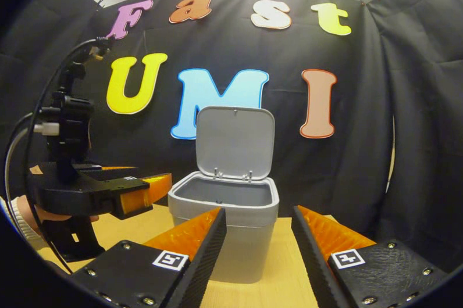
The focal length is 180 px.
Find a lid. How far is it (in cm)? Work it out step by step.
Pixel: (234, 141)
Endpoints: (195, 140), (272, 144)
Span in the image = sqrt((272 - 195)^2 + (144 - 140)^2) = 77 px
True span ≈ 19.4 cm
Depth = focal length * true span / span in the image = 180 * 19.4 / 77 = 45.4 cm
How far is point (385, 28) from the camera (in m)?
0.615
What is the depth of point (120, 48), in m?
0.632
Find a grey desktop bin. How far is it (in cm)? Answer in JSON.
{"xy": [231, 185], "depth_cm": 46.0}
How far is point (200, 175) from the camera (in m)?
0.453
